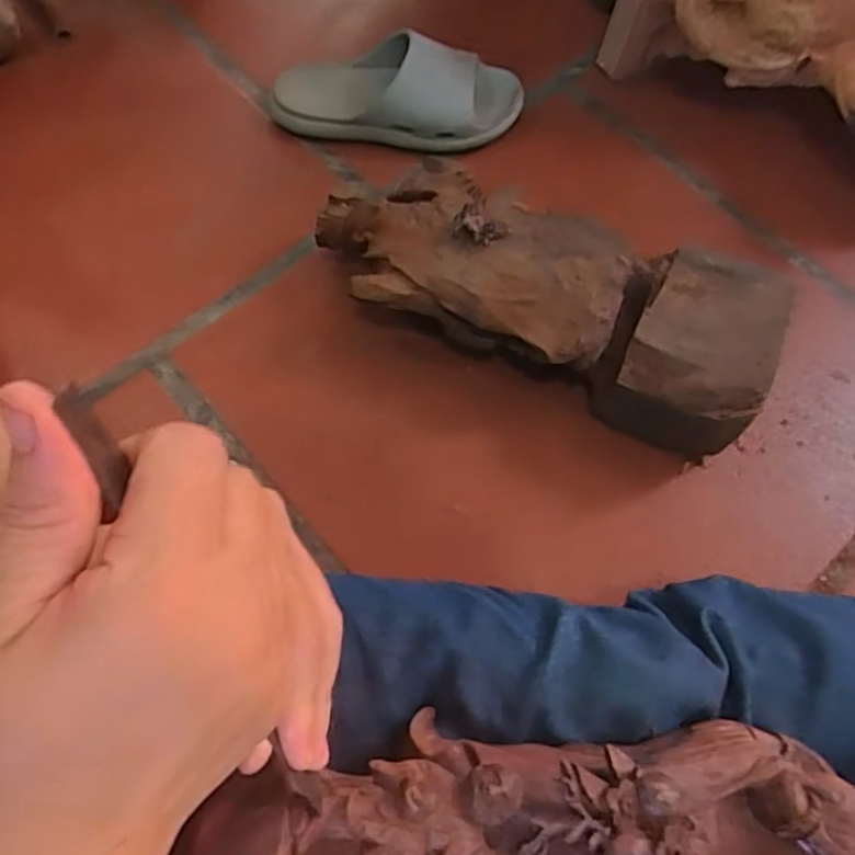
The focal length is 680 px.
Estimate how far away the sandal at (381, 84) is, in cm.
68.2
